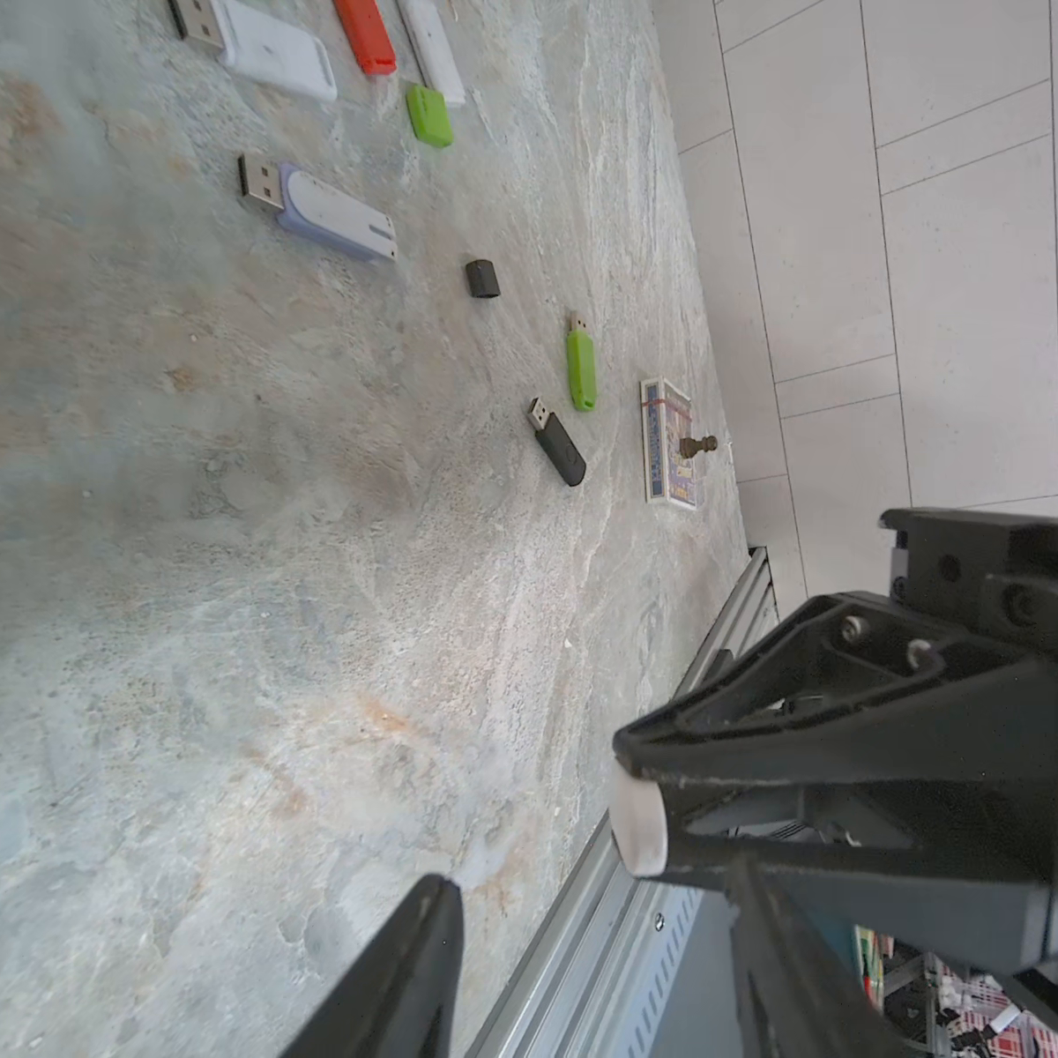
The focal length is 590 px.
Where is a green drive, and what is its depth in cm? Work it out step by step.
Pixel: (581, 366)
Edges: (577, 314), (584, 410)
Span in pixels = sqrt((584 - 577)**2 + (410 - 314)**2) = 96 px
Actual span ~ 5.5 cm
Distance = focal length * actual span / span in pixels = 590 * 5.5 / 96 = 33.8 cm
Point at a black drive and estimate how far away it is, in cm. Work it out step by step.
Pixel: (558, 447)
Edges: (531, 403), (581, 482)
Span in pixels = sqrt((581 - 531)**2 + (482 - 403)**2) = 93 px
Actual span ~ 5.0 cm
Distance = focal length * actual span / span in pixels = 590 * 5.0 / 93 = 31.7 cm
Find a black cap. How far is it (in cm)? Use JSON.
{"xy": [483, 278], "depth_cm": 27.6}
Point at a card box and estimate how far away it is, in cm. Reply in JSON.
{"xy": [666, 443], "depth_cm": 42.8}
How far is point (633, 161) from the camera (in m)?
0.457
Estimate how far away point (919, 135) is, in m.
0.527
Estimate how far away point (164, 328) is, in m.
0.160
